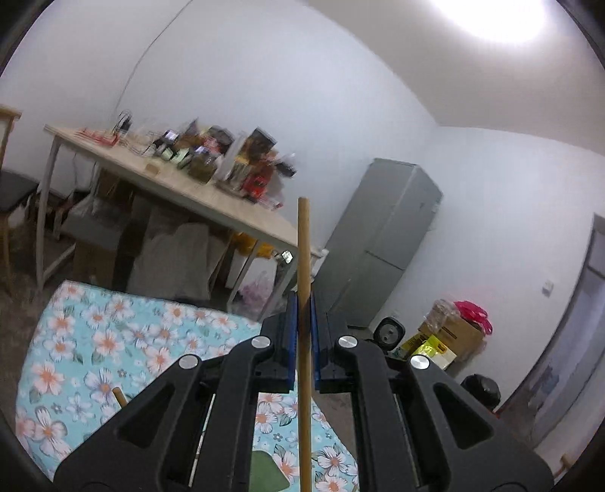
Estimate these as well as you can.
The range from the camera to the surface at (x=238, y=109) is 1701 mm.
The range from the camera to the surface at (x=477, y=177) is 1860 mm.
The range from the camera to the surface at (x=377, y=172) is 2182 mm.
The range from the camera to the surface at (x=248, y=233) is 778 mm.
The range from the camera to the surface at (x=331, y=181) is 2266 mm.
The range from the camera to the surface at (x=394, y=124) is 2267 mm.
